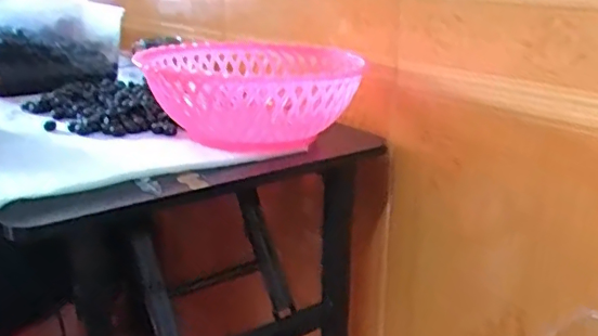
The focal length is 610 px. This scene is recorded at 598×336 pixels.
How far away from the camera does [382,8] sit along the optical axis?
2.833 feet

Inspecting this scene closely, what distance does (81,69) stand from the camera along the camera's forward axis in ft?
3.975

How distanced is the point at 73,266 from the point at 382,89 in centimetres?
49.0

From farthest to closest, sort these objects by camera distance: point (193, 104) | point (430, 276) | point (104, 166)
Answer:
point (430, 276), point (104, 166), point (193, 104)

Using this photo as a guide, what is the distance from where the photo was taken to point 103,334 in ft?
2.763

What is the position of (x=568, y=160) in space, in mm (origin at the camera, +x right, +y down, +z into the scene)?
(301, -8, 682)

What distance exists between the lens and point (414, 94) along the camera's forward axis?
0.853 m

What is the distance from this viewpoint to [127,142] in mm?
869

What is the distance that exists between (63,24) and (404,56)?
1785 millimetres

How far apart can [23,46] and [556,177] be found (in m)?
1.303

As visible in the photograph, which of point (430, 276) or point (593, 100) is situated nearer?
point (593, 100)

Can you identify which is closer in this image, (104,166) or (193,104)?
(193,104)

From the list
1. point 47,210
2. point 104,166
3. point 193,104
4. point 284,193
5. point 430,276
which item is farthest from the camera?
point 284,193

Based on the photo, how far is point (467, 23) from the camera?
0.755 meters

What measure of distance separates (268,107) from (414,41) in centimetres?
24.3

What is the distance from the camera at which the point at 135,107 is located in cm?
94.5

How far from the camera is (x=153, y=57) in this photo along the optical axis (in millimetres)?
887

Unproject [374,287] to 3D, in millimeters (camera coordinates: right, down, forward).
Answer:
(122, 193, 985)

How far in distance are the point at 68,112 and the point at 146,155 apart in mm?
218

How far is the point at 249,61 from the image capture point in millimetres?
1004

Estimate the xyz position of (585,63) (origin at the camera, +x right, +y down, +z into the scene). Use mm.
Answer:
(300, -110, 639)

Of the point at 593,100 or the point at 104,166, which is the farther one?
the point at 104,166

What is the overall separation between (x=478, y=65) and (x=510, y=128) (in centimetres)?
8.7
